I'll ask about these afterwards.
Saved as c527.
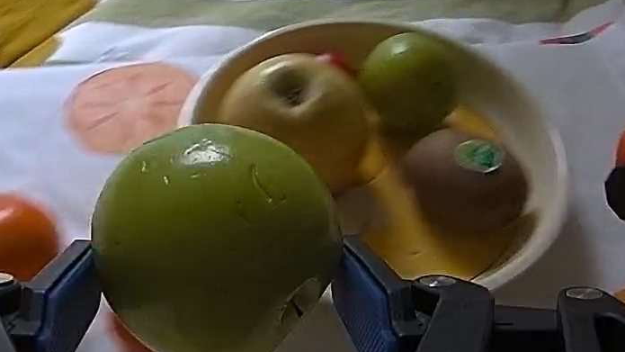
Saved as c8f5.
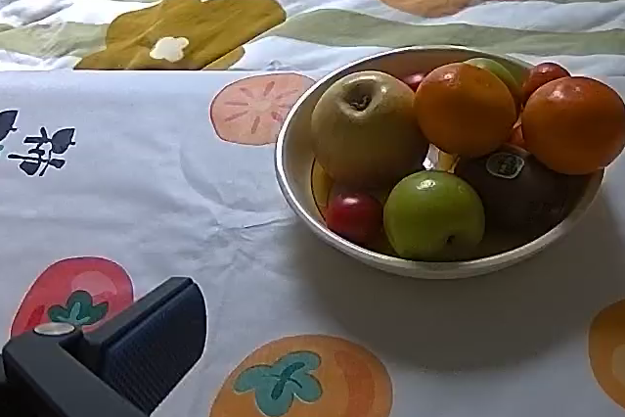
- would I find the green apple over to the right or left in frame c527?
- Left.
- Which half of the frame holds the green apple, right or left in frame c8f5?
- Right.
